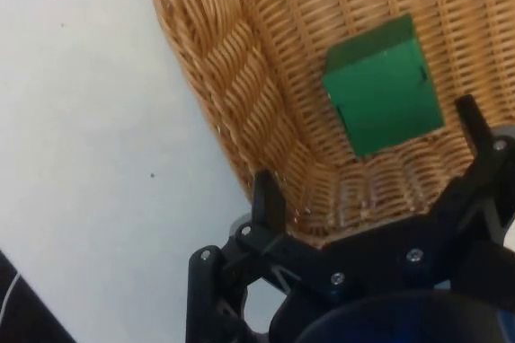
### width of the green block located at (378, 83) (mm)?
49 mm

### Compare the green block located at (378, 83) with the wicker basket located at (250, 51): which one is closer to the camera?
The green block

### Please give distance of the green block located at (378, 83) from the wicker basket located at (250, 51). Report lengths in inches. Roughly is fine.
3 in

